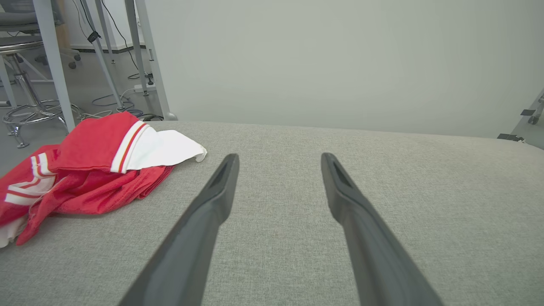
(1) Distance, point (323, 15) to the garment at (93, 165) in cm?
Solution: About 57.3 cm.
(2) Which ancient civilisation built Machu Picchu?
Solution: The Inca
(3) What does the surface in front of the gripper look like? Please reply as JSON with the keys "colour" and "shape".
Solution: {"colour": "grey", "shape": "flat"}
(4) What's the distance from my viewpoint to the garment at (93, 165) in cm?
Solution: About 24.3 cm.
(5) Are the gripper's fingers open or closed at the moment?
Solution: The gripper is open, with a clear gap between its two fingers.
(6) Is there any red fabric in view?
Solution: Yes, there is some red fabric on the left.
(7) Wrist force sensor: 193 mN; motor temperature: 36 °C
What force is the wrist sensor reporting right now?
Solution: The wrist force sensor reads 193 mN.
